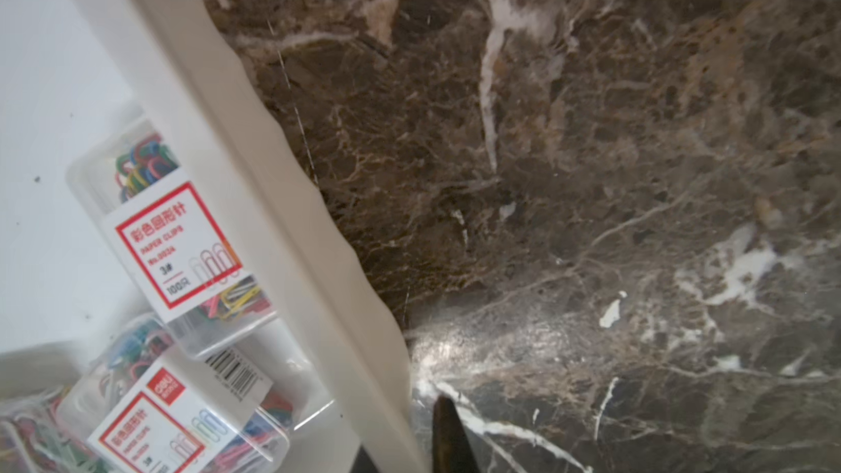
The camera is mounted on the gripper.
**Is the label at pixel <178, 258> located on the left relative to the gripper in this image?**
yep

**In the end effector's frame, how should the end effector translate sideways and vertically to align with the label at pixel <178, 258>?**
Aligning the claw with the label at pixel <178, 258> in the gripper's frame takes 2.9 in to the left and 1.3 in up.

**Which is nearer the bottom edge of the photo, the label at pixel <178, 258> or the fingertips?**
The fingertips are nearer the bottom of the photo than the label at pixel <178, 258>.

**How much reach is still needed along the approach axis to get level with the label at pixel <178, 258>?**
The label at pixel <178, 258> lies ahead of the gripper tips, along the gripper axis, by 1.0 in.

